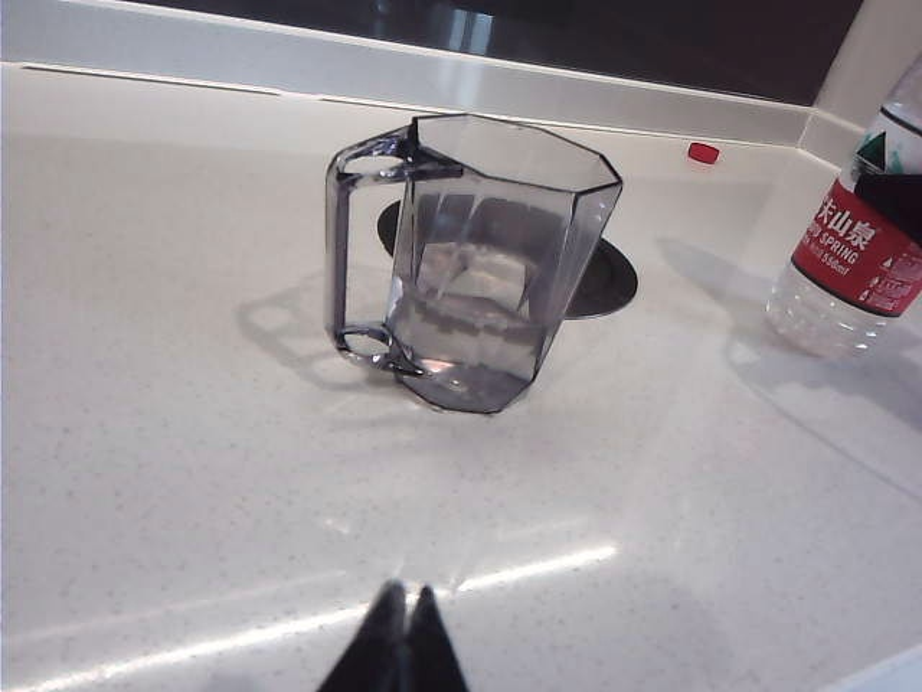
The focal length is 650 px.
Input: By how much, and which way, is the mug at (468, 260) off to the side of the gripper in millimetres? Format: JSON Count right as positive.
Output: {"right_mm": 6}
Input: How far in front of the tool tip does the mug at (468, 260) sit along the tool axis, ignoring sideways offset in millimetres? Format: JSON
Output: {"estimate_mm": 157}
